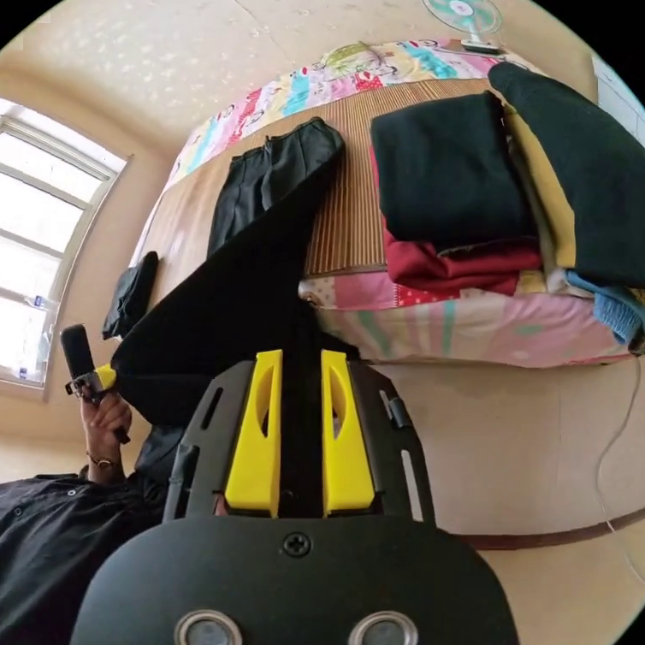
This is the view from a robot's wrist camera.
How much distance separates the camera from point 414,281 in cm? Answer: 37.7 centimeters
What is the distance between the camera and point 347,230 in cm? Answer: 51.2 centimeters
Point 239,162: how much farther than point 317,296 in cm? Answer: 29.7 centimeters
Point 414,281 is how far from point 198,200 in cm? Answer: 101.5 centimeters
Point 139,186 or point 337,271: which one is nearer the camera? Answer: point 337,271
